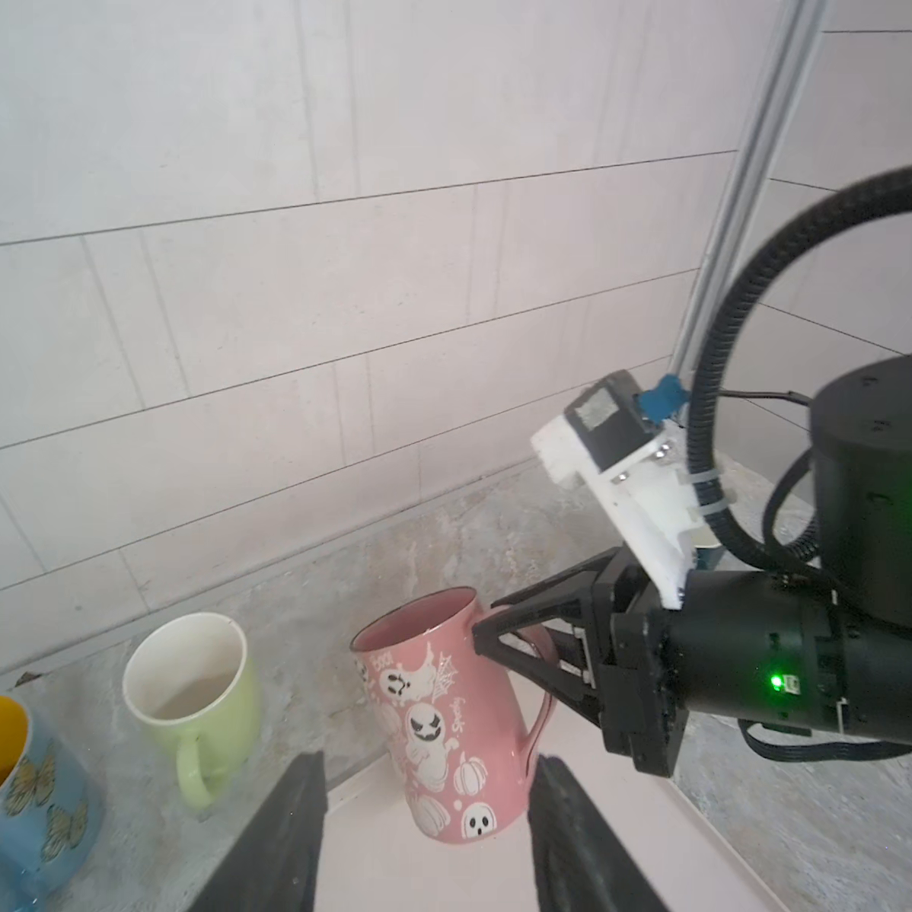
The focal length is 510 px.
Input: Which way must you shift to be aligned with the green mug: left or right?
Output: For alignment with the green mug, the direction of travel is left.
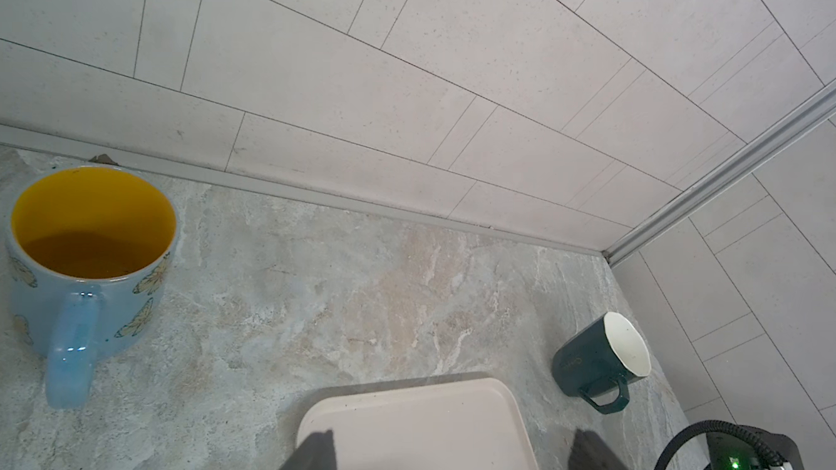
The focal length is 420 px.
Input: Which way must you shift to be aligned with the blue mug located at (x=91, y=240): left or right?
Output: For alignment with the blue mug located at (x=91, y=240), the direction of travel is left.
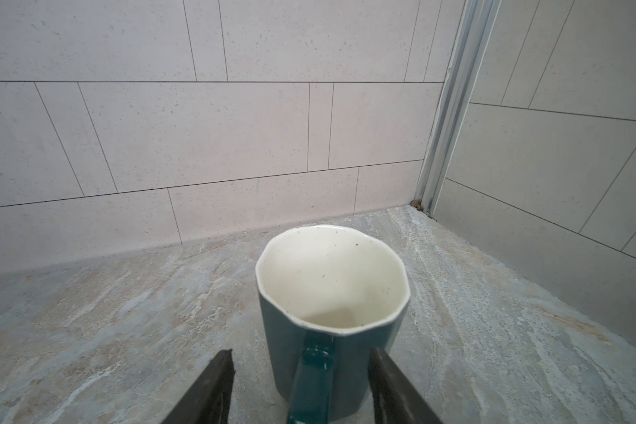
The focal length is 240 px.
Input: Which way must you shift to be aligned with the teal mug: left or right?
Output: For alignment with the teal mug, the direction of travel is right.
